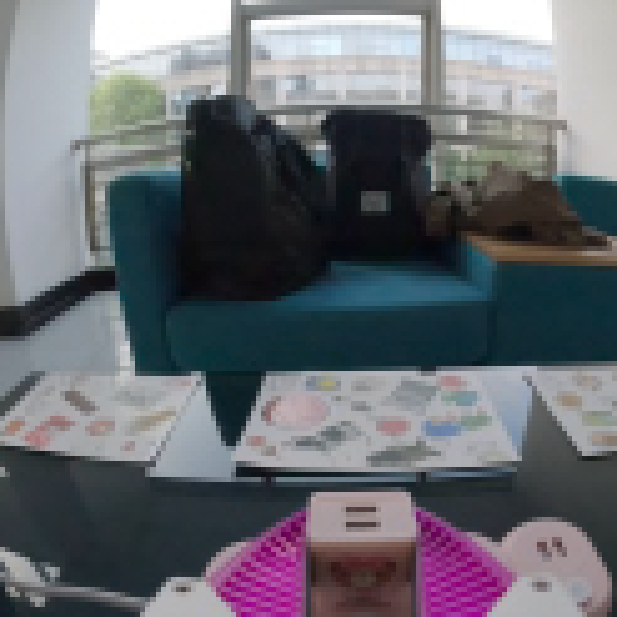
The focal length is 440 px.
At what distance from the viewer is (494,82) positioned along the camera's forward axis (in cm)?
249.5

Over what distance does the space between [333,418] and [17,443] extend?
0.30 m

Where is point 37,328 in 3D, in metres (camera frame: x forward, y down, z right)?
(2.291, 0.089, -1.656)

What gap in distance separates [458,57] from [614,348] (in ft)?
8.31

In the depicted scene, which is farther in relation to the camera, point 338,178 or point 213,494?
point 338,178

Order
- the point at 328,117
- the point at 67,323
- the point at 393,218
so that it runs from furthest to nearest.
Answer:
the point at 67,323
the point at 328,117
the point at 393,218

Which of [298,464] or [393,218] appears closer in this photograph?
[298,464]

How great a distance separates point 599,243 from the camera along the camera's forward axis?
78.8 cm

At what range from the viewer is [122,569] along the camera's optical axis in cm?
20.8

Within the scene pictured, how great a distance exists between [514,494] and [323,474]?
13.4 centimetres

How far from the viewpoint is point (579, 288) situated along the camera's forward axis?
69.7cm

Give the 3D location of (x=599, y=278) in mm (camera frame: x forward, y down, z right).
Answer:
(688, -66, 537)

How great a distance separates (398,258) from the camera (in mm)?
1124

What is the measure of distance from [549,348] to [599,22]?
7.346ft

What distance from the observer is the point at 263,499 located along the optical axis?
10.70 inches

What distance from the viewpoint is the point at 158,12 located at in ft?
8.45

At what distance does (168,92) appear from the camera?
9.085 ft

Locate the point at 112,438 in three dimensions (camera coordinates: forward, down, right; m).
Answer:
(0.343, 0.109, -0.173)

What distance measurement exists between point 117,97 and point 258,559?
3473 millimetres

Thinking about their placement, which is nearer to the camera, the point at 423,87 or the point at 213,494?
the point at 213,494

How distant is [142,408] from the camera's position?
1.286 feet

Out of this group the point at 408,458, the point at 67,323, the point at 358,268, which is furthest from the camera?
the point at 67,323

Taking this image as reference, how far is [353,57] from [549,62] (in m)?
1.38
